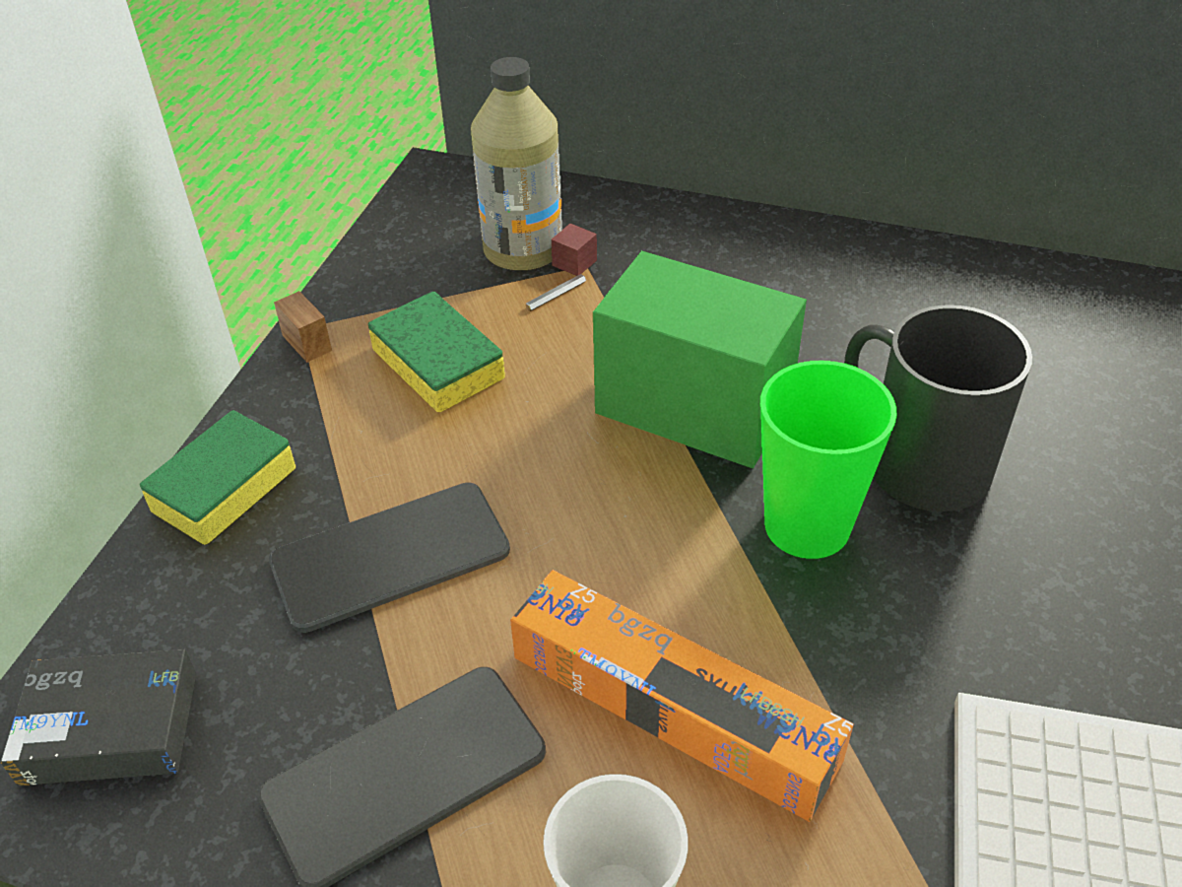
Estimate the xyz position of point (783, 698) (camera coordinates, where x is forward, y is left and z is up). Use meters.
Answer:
(0.665, -0.108, -0.143)

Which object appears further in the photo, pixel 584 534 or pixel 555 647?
pixel 584 534

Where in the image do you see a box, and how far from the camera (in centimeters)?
(691, 354), 79.8 centimeters

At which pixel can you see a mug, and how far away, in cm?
(942, 422), 75.7 cm

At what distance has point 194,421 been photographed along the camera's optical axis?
1422 mm

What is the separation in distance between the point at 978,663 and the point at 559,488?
0.987ft

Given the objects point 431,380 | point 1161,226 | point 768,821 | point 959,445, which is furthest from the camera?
point 1161,226

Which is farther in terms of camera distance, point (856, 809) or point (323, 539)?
point (323, 539)

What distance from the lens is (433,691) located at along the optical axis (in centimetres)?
71.2

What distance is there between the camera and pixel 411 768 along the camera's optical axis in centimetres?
67.6

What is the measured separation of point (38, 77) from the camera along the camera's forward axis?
1063 mm

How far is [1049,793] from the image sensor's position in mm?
649

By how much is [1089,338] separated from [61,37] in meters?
0.94

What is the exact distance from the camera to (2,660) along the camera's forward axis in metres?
1.18

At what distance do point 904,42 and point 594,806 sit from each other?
0.74 metres

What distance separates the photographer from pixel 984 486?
81.1 centimetres

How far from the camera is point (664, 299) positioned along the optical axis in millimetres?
824

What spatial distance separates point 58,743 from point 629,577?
355 mm

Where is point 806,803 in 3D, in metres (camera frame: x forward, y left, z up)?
(0.646, -0.118, -0.197)
